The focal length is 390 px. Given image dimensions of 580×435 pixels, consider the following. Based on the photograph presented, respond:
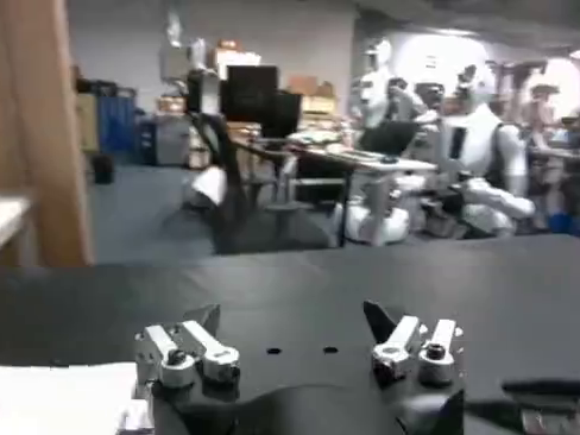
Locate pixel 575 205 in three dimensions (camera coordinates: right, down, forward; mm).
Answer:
(1983, -86, 2782)

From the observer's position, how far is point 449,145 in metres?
2.126

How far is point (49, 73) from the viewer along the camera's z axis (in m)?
0.919

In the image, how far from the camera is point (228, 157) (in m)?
1.693

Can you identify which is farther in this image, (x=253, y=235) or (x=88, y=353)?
(x=253, y=235)

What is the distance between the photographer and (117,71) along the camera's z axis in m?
6.669

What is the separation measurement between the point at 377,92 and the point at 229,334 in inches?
118.86

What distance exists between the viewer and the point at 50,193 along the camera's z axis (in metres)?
1.040

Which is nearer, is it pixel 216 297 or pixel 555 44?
pixel 216 297

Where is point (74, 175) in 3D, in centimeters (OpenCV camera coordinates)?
(-53.5, -10.4, 94.9)

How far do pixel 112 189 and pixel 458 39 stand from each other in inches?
230.91

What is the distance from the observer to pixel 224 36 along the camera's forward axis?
6818 mm

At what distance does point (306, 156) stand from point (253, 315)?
1.959m

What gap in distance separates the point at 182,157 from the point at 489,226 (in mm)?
4853

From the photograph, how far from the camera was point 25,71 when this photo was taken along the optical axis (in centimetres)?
107.0

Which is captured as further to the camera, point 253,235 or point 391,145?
point 391,145

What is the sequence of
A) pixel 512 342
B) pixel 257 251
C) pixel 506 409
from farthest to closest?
pixel 257 251 → pixel 512 342 → pixel 506 409

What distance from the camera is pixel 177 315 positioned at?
0.453m

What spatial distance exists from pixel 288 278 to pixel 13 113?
1163 millimetres

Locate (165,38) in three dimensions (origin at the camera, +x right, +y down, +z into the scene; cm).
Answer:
(-216.5, -311.0, 672.4)

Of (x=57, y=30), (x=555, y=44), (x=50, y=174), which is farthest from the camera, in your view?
(x=555, y=44)

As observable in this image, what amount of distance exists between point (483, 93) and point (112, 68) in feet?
21.057

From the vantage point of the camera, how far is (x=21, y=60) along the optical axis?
1.079 meters
